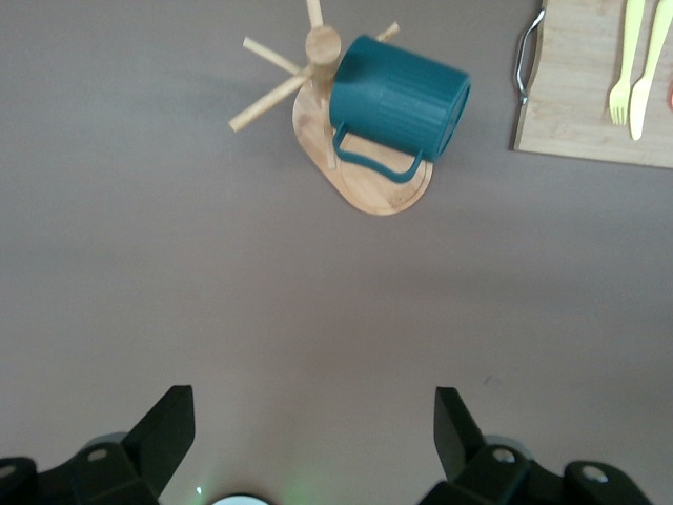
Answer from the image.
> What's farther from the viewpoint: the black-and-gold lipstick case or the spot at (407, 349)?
I don't see the black-and-gold lipstick case anywhere in the frame.
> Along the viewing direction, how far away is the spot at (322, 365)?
64.4 centimetres.
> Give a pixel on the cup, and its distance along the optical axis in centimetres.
(400, 100), 31.3 centimetres
